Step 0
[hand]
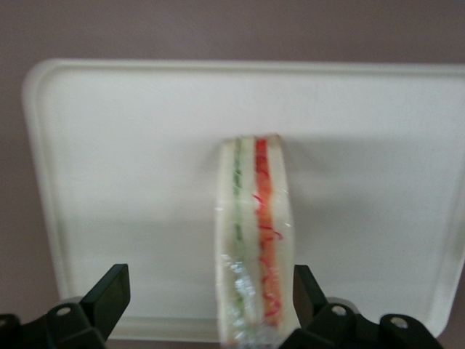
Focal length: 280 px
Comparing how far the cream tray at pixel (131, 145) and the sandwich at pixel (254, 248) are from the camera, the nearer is the sandwich.
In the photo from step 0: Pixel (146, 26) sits 22 centimeters from the camera.
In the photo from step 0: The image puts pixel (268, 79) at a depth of 22 centimeters.
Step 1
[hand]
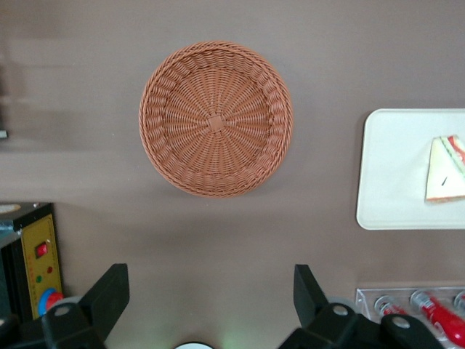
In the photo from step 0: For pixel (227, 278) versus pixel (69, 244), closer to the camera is pixel (227, 278).
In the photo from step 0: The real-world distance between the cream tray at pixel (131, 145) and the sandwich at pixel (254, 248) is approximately 14 centimeters.
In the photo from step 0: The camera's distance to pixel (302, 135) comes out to 23 centimeters.
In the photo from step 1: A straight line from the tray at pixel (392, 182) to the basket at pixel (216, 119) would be 41 centimeters long.
